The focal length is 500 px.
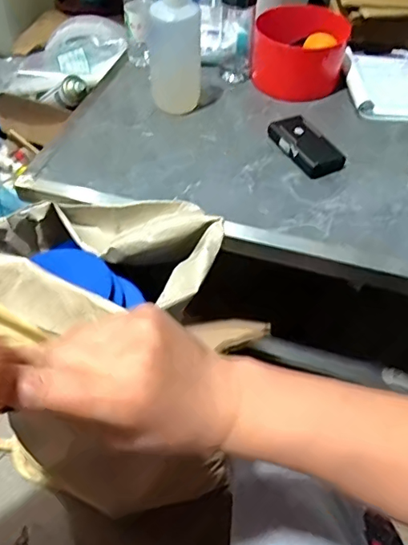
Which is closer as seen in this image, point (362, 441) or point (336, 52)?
point (362, 441)

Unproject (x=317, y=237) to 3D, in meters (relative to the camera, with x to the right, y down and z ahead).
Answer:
(0.161, -0.050, 0.714)

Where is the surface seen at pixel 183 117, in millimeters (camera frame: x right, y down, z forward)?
(-37, -271, 874)

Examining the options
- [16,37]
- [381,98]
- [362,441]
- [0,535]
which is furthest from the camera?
[16,37]

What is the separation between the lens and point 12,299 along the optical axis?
605 millimetres

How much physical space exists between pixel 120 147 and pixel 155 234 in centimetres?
21.5

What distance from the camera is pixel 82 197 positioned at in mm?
761

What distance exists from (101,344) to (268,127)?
25.84 inches

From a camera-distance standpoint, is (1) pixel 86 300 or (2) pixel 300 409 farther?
(1) pixel 86 300

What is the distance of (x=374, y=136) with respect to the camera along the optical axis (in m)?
0.873

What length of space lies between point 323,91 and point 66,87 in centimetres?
57.4

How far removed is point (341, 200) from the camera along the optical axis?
75.7cm

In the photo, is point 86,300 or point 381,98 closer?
point 86,300

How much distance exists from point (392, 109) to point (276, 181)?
0.320 metres

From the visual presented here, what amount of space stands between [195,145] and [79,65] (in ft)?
1.971

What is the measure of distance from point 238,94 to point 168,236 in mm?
413

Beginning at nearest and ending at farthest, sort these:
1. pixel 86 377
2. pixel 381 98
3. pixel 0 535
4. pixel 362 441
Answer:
pixel 86 377
pixel 362 441
pixel 0 535
pixel 381 98

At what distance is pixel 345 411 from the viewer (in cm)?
29.1

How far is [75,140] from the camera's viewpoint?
0.839m

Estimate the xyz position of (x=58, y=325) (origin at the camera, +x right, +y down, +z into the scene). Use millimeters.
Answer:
(-171, 62, 584)

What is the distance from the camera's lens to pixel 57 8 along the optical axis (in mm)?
1661

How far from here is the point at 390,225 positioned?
72.1cm

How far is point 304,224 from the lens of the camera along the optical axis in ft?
2.385
